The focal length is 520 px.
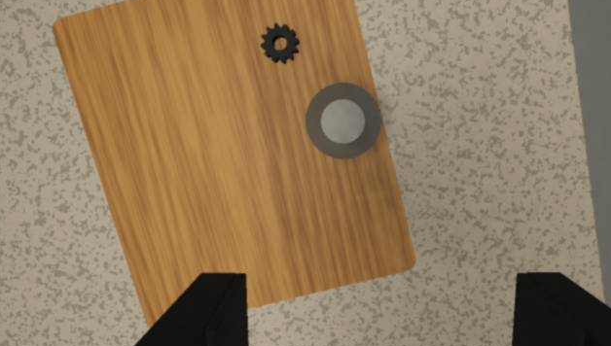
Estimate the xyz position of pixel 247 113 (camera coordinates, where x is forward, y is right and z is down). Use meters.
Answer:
(0.512, -0.055, -0.058)

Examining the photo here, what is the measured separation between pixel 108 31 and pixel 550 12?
16.43 inches

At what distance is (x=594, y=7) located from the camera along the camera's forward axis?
50.07 inches

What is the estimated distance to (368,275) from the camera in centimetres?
51.9

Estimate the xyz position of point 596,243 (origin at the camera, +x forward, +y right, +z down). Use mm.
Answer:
(499, 291, 70)

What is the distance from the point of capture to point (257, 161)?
0.516 m

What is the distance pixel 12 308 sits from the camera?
1.815ft

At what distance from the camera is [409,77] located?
0.497 metres

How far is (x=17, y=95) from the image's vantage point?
529 mm

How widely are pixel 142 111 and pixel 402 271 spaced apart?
30.0cm

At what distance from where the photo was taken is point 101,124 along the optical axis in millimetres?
524

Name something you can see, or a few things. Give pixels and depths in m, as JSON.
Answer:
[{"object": "bottle", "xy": [342, 121], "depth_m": 0.358}, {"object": "gear", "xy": [276, 35], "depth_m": 0.484}]

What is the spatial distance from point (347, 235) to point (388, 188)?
2.47 inches

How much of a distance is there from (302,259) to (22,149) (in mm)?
296

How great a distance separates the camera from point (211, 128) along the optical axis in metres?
0.516
